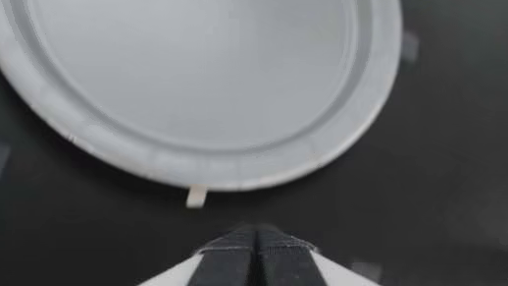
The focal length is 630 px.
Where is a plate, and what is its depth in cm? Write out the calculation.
Pixel: (195, 67)
Opposite edges: (18, 93), (388, 93)
Size in pixels = 388 - 18 = 370 px
Actual size ≈ 21.6 cm
Distance = focal length · actual size / size in pixels = 630 · 21.6 / 370 = 36.8 cm
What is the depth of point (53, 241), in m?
0.318
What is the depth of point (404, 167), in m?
0.396
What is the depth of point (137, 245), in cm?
33.0
